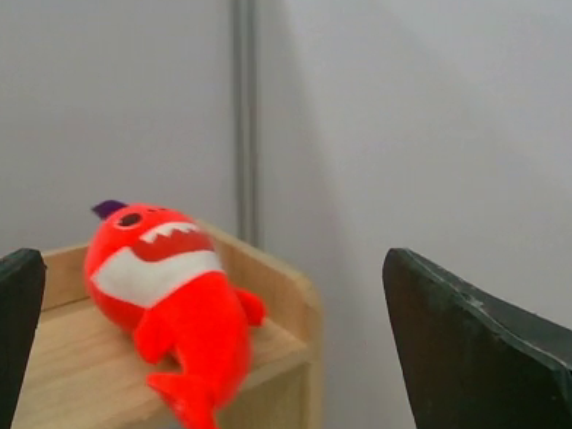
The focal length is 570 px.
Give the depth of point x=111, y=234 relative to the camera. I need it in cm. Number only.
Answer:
44.5
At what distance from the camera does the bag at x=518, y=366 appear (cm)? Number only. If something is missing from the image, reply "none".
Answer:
none
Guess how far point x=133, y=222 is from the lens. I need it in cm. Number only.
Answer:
45.1
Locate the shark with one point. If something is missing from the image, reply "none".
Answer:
x=171, y=299
